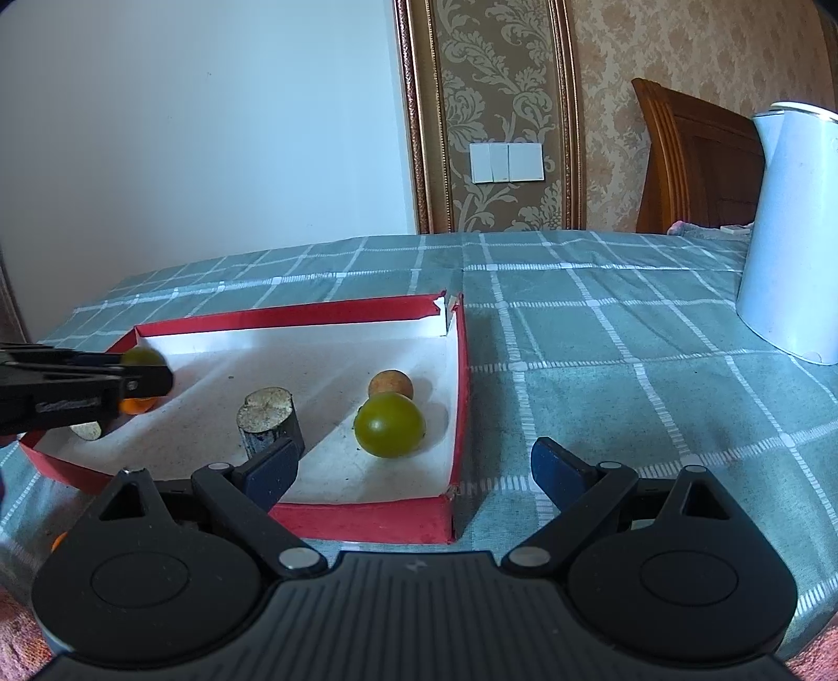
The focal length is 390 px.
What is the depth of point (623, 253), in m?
0.470
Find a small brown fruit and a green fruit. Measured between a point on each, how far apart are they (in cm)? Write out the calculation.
Small brown fruit: pixel (385, 381), depth ≈ 22.4 cm
Green fruit: pixel (388, 426), depth ≈ 18.8 cm
Offset in the image plane ≈ 1.9 cm
Depth offset = 22.4 - 18.8 = 3.6 cm
Straight-line distance = √(offset in the image plane² + depth offset²) = √(1.9² + 3.6²) = 4.1 cm
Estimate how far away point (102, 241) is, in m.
0.737
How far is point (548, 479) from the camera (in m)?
0.114
